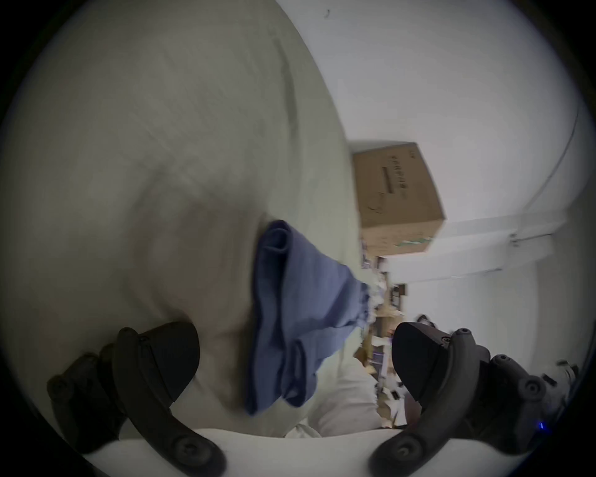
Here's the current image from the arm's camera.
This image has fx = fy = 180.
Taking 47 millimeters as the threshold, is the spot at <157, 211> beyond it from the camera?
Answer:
Yes
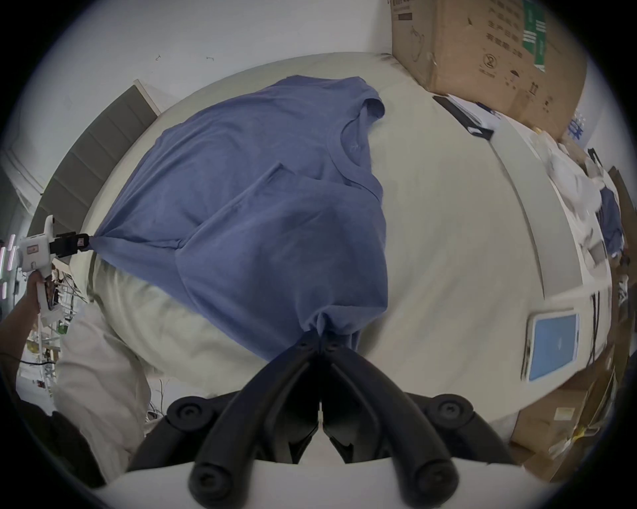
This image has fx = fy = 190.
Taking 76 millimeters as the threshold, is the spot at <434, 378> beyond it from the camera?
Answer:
Yes
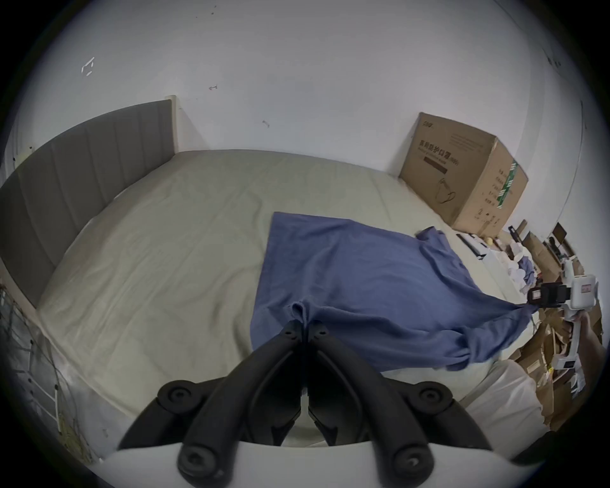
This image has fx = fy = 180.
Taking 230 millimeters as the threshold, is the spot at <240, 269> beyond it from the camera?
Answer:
Yes
